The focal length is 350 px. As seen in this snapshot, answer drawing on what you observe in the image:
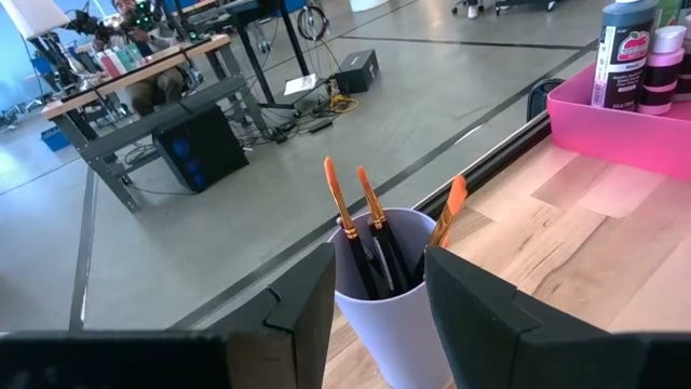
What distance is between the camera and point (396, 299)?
0.184m

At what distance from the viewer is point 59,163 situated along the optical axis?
12.503 feet

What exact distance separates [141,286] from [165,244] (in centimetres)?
31.7

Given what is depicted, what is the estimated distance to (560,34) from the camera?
287.6cm

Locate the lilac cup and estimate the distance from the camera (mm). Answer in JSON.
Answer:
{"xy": [377, 313], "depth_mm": 191}

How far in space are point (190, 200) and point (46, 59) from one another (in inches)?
46.82

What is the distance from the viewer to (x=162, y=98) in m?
2.800

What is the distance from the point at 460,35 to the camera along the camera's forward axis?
11.734 ft

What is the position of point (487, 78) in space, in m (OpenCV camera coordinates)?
(1.044, -0.897, 2.617)

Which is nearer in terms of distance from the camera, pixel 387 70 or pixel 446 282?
pixel 446 282

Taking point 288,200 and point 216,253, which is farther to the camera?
point 288,200

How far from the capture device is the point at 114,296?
1832 mm

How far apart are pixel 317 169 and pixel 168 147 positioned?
977 mm

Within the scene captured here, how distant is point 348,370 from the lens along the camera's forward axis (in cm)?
29.3

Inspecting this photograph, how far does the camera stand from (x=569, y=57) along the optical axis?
2500 millimetres

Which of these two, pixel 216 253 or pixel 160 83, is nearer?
pixel 216 253

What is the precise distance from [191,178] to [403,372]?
8.076 ft

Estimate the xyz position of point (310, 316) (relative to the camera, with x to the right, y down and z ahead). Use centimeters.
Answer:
(-0.8, 2.4, 7.0)
